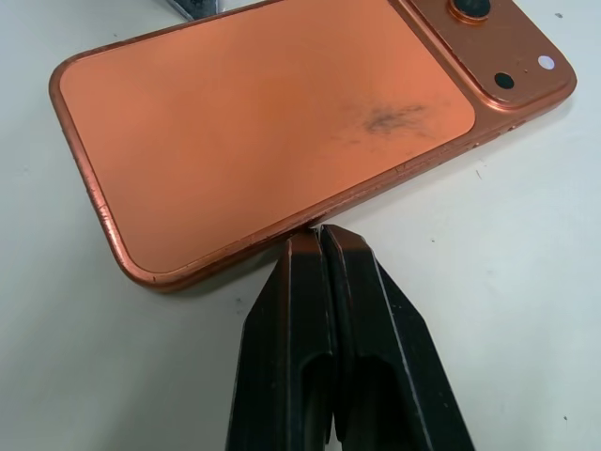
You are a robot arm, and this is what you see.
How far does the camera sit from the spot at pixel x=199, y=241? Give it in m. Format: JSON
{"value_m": 0.087}
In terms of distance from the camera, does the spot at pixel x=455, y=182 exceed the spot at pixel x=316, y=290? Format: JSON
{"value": true}
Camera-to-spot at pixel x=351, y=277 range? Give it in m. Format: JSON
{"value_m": 0.068}
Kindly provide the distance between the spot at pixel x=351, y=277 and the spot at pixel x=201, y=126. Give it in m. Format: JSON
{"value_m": 0.059}
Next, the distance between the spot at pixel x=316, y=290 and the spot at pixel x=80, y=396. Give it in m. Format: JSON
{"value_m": 0.063}
